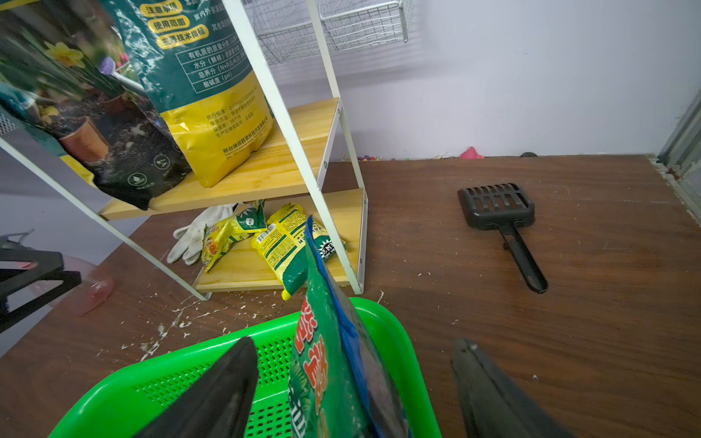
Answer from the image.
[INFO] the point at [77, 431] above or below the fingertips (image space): Below
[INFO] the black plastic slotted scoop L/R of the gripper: Right
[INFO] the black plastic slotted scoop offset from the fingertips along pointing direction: 29.4 centimeters
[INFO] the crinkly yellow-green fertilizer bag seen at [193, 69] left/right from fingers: Left: 14.8 centimeters
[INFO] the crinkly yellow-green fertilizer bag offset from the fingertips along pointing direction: 19.4 centimeters
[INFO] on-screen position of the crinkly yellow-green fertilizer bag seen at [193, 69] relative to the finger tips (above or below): Above
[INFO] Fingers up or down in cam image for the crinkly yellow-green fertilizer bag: Up
